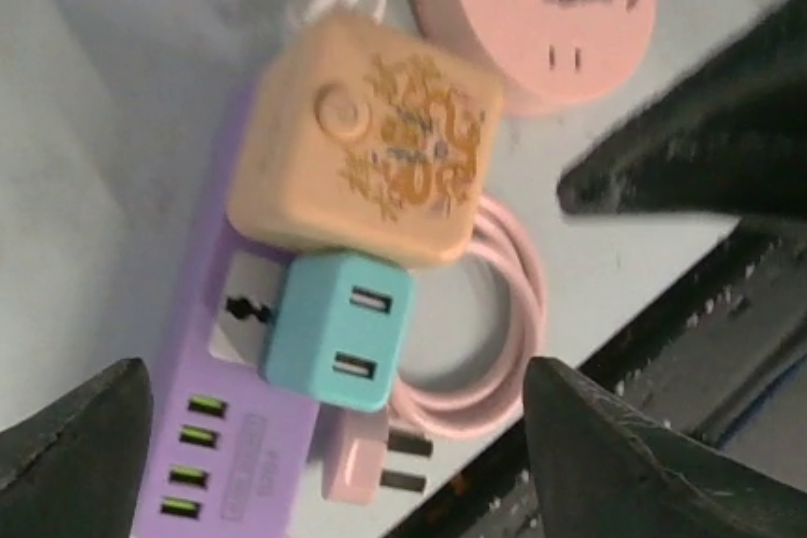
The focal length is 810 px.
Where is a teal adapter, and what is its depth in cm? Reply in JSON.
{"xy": [337, 324], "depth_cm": 21.1}
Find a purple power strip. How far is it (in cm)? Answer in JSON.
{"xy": [234, 445], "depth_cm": 24.7}
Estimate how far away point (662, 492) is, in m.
0.084
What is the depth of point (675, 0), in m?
0.376
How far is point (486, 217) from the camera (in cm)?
32.1
